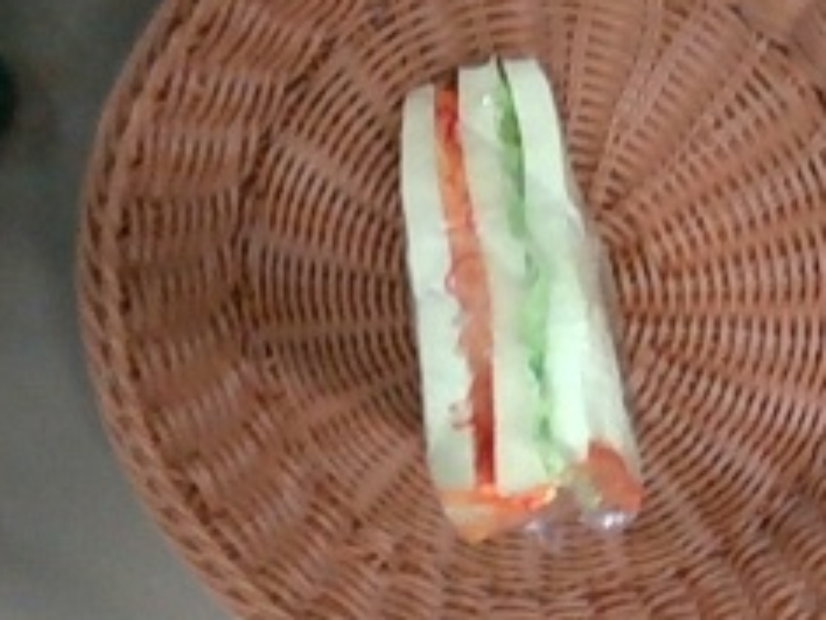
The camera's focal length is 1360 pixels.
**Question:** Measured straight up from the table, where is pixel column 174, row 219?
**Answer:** It's 0.032 m up.

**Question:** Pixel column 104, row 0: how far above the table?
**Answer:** Its height is 0.000 m.

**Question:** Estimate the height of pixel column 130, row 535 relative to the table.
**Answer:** Its height is 0.000 m.

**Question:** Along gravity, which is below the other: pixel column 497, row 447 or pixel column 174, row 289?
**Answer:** It's pixel column 174, row 289.

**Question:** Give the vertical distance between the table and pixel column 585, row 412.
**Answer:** Its height is 0.115 m.

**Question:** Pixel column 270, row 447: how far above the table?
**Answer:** It's 0.017 m up.

